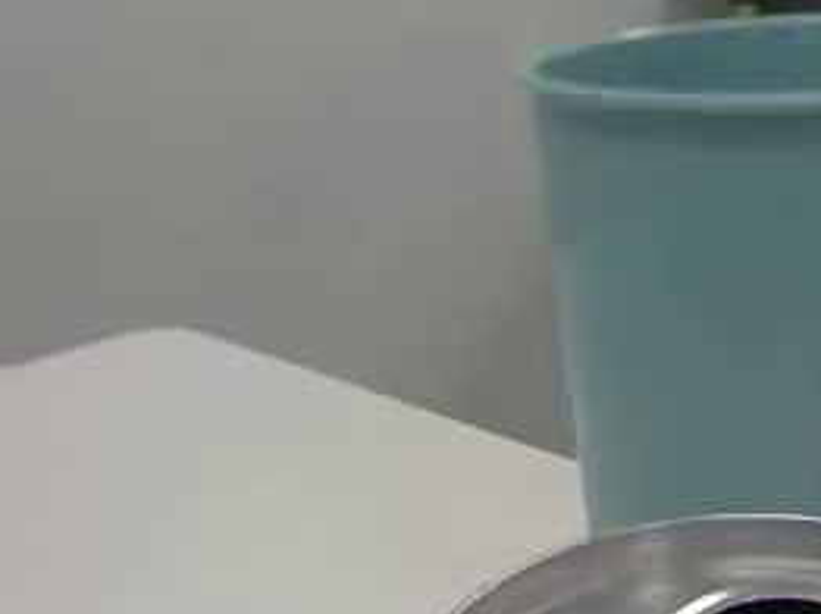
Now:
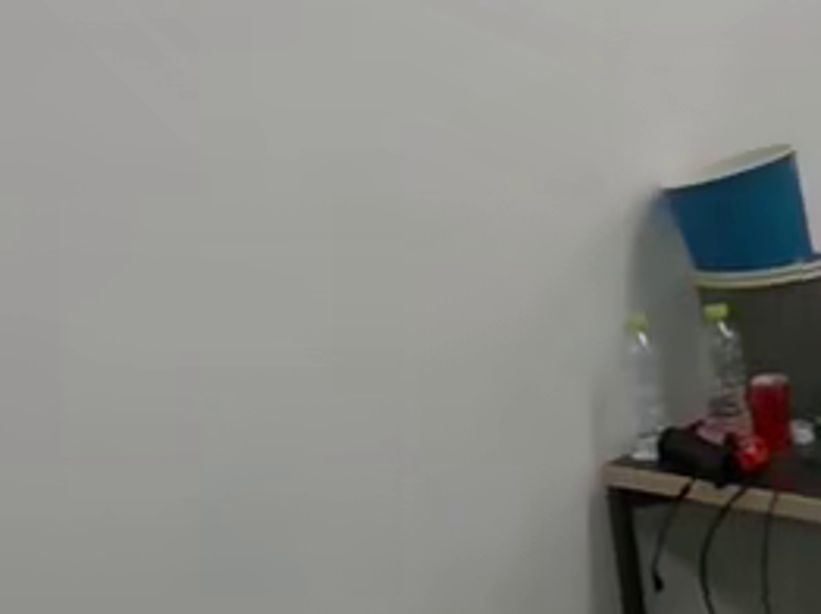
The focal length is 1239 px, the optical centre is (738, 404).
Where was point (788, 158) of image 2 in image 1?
out of view
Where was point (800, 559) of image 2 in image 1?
hidden
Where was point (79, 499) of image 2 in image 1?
[183, 96]
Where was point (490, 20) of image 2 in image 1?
out of view
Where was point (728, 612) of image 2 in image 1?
hidden
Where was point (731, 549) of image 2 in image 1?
hidden
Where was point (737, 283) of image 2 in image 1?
out of view
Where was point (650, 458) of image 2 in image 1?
hidden
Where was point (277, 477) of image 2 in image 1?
[349, 107]
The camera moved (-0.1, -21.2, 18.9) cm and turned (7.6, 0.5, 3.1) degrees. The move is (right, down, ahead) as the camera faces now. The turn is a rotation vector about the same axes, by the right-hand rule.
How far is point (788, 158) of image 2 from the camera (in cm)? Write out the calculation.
Same point in image 1: out of view, so can't triangulate
Estimated depth ≈ 170.5 cm
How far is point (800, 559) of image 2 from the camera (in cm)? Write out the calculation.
Same point in image 1: hidden, so can't triangulate
Estimated depth ≈ 205.5 cm
